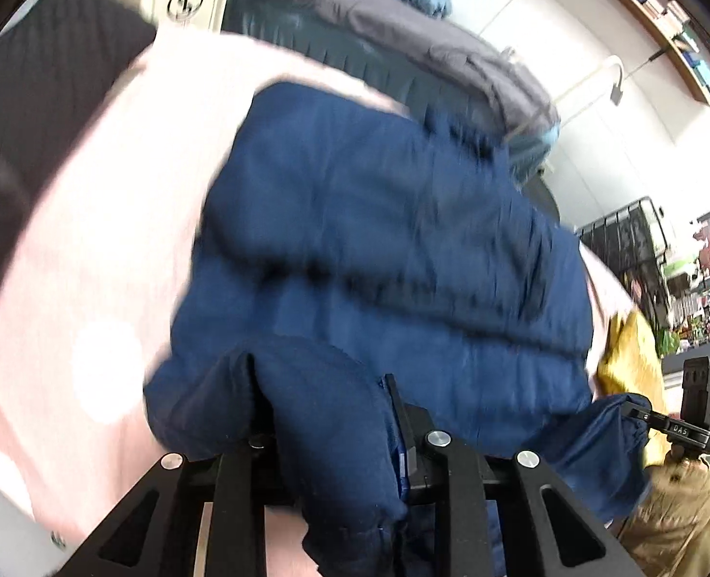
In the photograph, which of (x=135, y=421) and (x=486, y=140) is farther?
(x=486, y=140)

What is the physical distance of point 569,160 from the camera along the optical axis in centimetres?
107.5

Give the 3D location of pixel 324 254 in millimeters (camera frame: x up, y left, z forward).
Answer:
(26, 23, 223)

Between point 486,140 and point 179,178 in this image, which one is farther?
point 486,140

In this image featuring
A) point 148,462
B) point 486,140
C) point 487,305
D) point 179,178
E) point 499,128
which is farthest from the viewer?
point 499,128

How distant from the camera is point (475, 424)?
262 mm

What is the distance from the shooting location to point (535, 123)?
623mm

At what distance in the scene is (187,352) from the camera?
184 mm

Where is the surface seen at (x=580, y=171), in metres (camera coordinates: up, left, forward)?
(0.601, -1.120, 1.069)

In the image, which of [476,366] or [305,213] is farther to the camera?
[476,366]

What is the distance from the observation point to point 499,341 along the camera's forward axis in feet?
1.02

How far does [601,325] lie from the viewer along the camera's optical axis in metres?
0.48

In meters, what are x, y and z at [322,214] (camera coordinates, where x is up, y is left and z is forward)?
(0.059, 0.026, 0.227)

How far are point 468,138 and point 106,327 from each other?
1.778ft

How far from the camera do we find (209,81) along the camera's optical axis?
283 mm

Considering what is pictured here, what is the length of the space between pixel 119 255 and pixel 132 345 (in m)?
0.08

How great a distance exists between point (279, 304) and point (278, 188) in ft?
0.30

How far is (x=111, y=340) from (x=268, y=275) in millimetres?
138

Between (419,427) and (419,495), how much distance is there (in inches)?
0.94

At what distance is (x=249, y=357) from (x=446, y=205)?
25.9cm

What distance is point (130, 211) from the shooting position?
200mm

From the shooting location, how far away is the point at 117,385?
154 millimetres

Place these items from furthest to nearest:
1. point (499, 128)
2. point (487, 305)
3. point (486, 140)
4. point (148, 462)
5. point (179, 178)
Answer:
point (499, 128) > point (486, 140) > point (487, 305) > point (179, 178) > point (148, 462)
